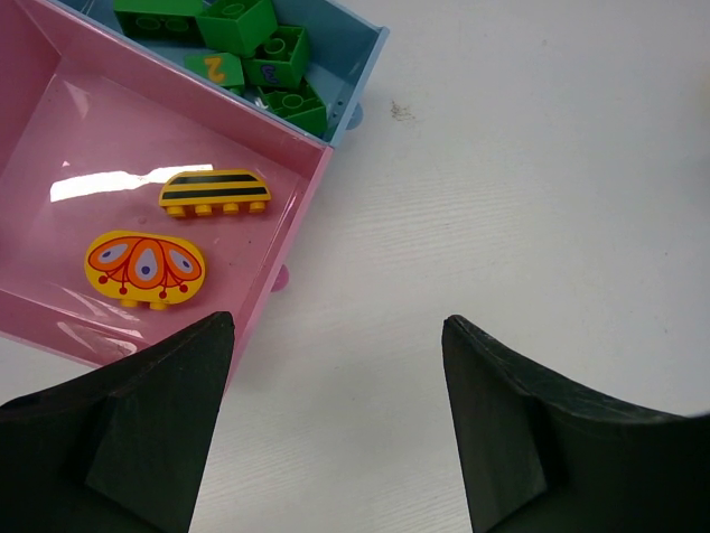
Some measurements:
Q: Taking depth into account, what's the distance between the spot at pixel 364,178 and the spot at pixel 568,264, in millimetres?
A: Best guess: 184 mm.
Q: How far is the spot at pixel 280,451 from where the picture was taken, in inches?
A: Looks like 11.7 in.
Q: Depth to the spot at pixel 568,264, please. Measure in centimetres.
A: 35.7 cm, roughly.
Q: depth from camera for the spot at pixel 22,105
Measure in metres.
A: Around 0.243 m.
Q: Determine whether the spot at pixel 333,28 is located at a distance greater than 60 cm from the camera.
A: no
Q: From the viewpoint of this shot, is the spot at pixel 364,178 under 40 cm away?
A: yes
